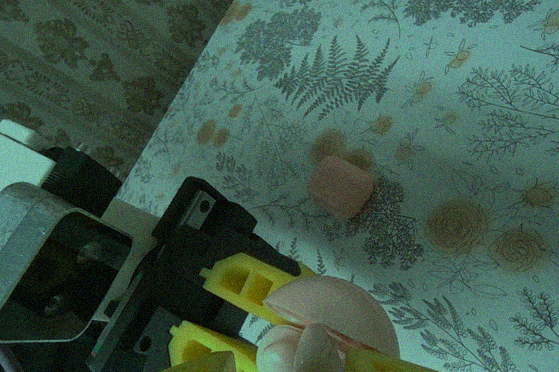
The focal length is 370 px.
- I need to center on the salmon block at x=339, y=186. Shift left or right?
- My answer: right.
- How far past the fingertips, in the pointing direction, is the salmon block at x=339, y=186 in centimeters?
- 22.4 centimeters in the pointing direction.
